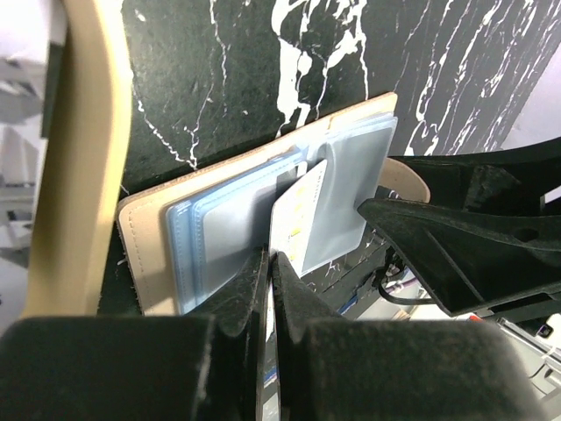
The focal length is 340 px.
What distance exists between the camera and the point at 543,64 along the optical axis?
17.86 inches

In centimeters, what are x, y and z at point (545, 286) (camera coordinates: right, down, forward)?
(12.0, 3.2, 15.1)

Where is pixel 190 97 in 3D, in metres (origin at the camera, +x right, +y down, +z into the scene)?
(-0.025, -0.034, 0.101)

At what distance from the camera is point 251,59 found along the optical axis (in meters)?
0.109

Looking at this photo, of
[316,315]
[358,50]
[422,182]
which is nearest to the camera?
[316,315]

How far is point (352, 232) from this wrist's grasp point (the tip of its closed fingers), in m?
0.084

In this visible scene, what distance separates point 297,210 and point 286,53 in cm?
6.8

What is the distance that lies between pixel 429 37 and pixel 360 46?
6.7 cm

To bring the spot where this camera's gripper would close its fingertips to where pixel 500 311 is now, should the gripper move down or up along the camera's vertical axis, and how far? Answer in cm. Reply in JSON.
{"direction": "down", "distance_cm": 3.4}

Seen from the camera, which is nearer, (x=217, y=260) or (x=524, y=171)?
(x=217, y=260)

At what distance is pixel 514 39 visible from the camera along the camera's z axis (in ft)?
0.990

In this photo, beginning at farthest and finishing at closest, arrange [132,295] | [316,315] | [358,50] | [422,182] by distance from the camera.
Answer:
[422,182] > [358,50] > [132,295] > [316,315]

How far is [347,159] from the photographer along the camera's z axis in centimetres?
17.2

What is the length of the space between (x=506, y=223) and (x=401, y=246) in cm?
5.4

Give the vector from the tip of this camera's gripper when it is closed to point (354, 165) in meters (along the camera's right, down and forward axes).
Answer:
(0.043, -0.044, 0.029)

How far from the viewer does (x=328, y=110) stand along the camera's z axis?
154 mm

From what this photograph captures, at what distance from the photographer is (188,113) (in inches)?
4.07

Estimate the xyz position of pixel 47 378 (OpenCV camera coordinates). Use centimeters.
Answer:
(-2.0, 1.5, 3.0)

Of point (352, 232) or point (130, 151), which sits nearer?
point (130, 151)

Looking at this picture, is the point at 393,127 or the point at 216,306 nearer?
the point at 216,306

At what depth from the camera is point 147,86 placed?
0.090 m

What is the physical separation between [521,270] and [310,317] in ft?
0.456

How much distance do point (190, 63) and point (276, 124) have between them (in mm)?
46

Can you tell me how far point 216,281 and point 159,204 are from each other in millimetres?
51

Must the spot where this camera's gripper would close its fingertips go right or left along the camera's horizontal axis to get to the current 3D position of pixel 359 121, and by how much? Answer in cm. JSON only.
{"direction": "right", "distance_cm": 4.4}

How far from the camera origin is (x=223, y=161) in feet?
0.405

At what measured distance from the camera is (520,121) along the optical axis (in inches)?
21.46
